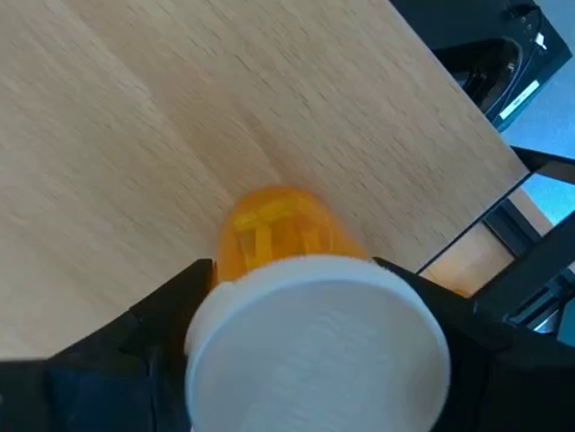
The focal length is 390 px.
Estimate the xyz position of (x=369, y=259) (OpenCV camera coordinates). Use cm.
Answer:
(2.3, 1.2, 11.2)

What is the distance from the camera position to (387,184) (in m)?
0.116

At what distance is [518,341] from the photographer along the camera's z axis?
0.065 metres

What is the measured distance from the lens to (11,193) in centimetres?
10.4

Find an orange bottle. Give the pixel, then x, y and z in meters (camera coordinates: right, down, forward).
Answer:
(277, 234), at (-0.003, 0.005, 0.096)

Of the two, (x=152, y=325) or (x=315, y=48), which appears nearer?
(x=152, y=325)

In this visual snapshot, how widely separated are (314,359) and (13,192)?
0.319ft

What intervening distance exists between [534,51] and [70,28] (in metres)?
0.660

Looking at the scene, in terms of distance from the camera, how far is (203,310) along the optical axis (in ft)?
0.229

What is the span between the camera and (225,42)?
3.86 inches

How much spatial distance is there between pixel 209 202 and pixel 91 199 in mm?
34

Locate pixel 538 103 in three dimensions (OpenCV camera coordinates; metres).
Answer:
(0.656, -0.295, 1.071)

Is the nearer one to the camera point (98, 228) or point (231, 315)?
point (231, 315)

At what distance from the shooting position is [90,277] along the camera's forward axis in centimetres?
11.5

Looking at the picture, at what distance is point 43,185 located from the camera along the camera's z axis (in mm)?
104

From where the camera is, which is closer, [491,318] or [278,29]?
[491,318]

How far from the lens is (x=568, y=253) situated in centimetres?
9.8

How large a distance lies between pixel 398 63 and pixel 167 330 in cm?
8.7
